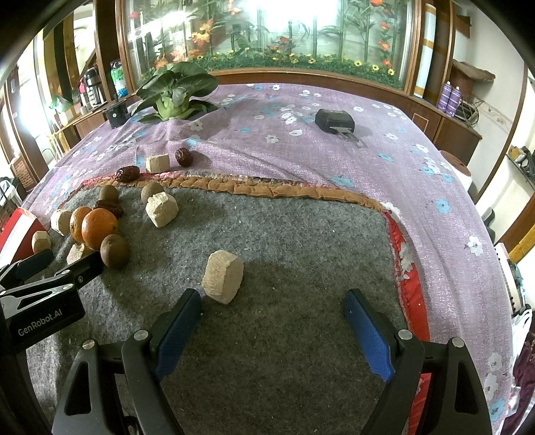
Keeping the kiwi where it is, which way must the pale block at (223,277) be moved to reach it, right or left? Answer: left
Does the pale block at (223,277) span more than 0.4 in in width? (Y/N) Answer: Y
Moving the pale block at (223,277) horizontally to reach the oranges: right or left? Answer: left
